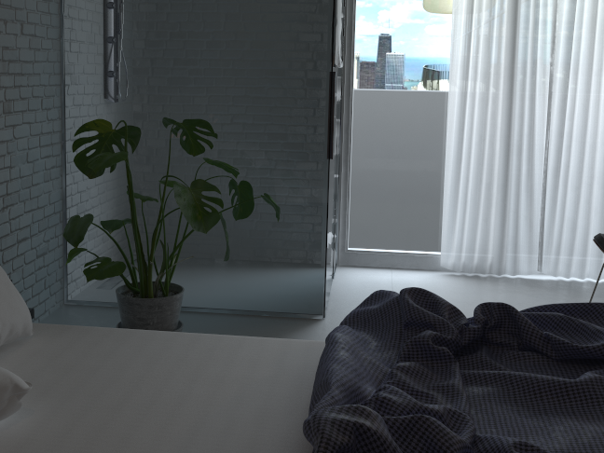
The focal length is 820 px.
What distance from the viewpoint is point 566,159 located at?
16.9 feet

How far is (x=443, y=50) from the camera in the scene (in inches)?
205

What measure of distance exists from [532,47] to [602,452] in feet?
12.3

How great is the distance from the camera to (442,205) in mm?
5395

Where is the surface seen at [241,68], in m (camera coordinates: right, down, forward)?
(-0.30, -0.80, 4.10)

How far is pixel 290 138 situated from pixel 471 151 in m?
1.53

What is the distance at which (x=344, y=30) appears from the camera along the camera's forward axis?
17.0 ft

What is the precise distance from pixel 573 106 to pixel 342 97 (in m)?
1.41

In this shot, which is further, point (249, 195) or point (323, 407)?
point (249, 195)

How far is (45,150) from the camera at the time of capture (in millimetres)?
4043

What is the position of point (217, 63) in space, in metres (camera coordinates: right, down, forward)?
(-0.43, -0.82, 4.11)

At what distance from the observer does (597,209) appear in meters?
5.21

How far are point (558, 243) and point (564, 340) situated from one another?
3.26 meters

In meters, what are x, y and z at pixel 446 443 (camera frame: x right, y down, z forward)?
(0.27, 0.40, 1.56)

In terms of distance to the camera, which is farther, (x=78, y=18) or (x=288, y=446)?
(x=78, y=18)

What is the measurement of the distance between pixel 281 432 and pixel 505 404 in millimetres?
521

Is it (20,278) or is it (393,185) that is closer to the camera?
(20,278)

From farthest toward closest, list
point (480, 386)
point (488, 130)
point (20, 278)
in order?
1. point (488, 130)
2. point (20, 278)
3. point (480, 386)

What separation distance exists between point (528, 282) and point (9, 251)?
10.2 ft

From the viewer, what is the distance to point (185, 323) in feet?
13.6

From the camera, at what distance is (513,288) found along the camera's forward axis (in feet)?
16.5

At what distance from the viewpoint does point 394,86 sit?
17.3 ft

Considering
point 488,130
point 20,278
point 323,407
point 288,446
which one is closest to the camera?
point 323,407
